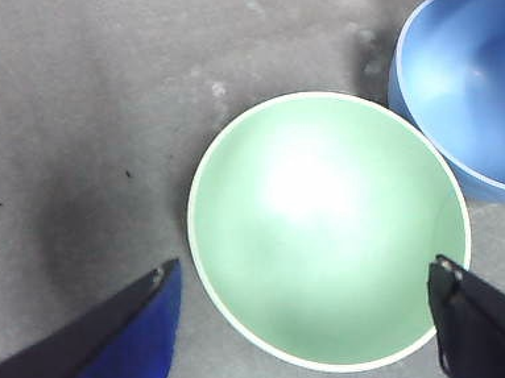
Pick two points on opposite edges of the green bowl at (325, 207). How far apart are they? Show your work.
Physical span: about 14.9 cm
Edges: (266, 351), (384, 110)
Apparent span = sqrt((384 - 266)^2 + (351 - 110)^2) = 268 px
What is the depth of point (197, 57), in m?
0.43
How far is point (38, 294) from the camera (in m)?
0.34
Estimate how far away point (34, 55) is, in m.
0.41
